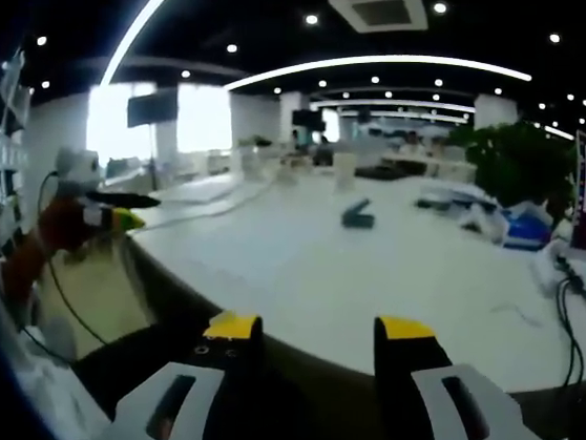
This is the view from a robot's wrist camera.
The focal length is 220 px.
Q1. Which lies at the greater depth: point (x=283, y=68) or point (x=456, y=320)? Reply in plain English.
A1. I'd go with point (x=283, y=68).

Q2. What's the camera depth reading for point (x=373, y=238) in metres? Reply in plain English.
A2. 0.387m from the camera.

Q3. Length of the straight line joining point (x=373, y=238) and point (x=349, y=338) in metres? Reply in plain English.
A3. It comes to 0.237m.

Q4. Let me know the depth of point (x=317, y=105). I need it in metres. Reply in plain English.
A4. Approximately 5.659m.

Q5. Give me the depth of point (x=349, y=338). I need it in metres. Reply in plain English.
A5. Close to 0.184m.

